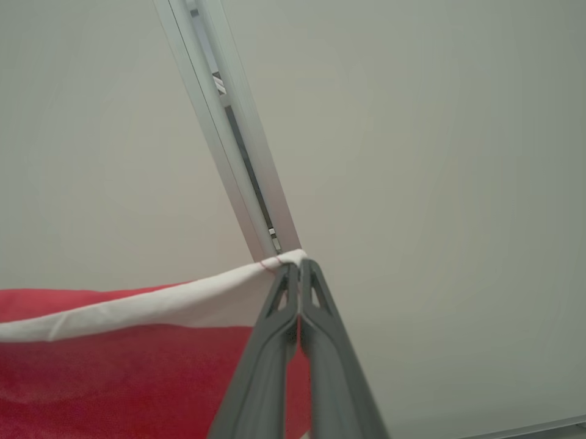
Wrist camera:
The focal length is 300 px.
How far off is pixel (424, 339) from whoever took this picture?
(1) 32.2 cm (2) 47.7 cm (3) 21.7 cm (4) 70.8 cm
(2) 47.7 cm
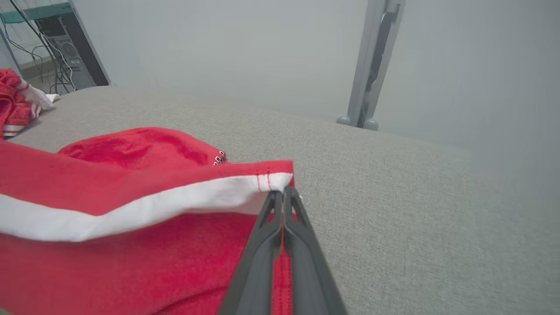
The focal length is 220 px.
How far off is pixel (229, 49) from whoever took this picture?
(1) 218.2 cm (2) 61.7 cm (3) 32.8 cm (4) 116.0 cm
(2) 61.7 cm
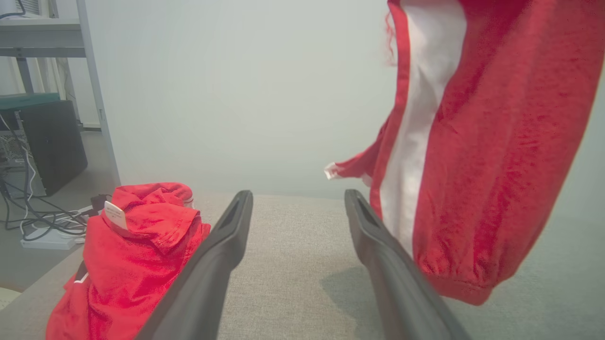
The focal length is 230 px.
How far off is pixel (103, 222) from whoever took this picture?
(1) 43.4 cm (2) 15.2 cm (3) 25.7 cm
(3) 25.7 cm
